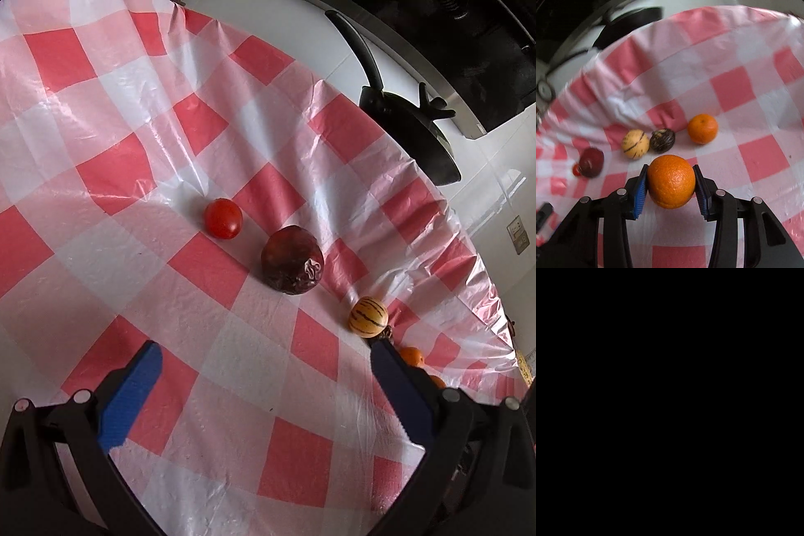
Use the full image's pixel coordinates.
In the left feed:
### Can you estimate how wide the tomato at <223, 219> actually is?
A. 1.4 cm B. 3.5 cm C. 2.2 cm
B.

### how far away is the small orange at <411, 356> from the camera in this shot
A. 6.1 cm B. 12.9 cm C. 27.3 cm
C.

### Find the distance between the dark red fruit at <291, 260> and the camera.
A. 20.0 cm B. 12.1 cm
A.

